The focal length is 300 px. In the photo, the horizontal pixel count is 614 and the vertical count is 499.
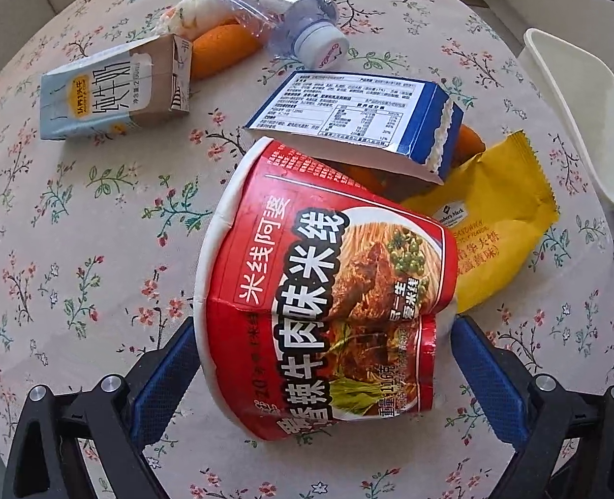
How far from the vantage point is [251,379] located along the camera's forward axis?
96mm

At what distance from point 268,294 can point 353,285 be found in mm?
26

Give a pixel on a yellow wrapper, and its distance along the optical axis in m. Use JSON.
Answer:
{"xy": [493, 231], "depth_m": 0.144}

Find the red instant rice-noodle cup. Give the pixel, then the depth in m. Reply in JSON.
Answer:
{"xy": [326, 290], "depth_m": 0.092}

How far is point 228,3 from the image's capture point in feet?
0.489

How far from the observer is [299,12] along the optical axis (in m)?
0.142

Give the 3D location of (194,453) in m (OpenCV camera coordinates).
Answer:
(-0.067, 0.118, 0.137)

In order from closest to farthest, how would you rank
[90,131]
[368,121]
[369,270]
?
[369,270]
[368,121]
[90,131]

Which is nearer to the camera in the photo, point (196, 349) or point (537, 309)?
point (196, 349)

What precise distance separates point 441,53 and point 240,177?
0.657 ft

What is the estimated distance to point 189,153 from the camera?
0.168 metres

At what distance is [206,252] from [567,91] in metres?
0.514

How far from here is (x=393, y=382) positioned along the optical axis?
0.092 metres

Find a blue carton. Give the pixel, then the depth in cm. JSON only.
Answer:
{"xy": [355, 122], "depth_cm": 13.0}

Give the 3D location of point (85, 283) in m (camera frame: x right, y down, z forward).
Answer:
(-0.139, 0.022, 0.152)

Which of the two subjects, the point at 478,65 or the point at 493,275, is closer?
the point at 493,275

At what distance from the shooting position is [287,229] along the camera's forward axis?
0.100 meters

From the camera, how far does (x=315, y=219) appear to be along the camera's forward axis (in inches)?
3.98

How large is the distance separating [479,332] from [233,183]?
103 mm

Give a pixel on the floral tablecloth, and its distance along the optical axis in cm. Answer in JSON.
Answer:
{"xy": [85, 235], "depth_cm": 15.7}

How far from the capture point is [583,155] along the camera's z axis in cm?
17.5
